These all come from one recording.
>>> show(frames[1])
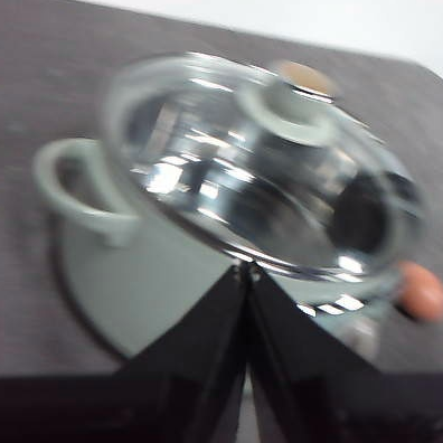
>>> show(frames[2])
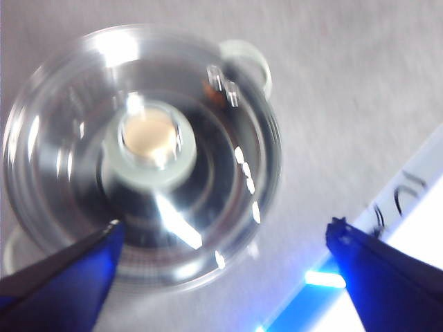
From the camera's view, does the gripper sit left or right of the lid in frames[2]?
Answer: right
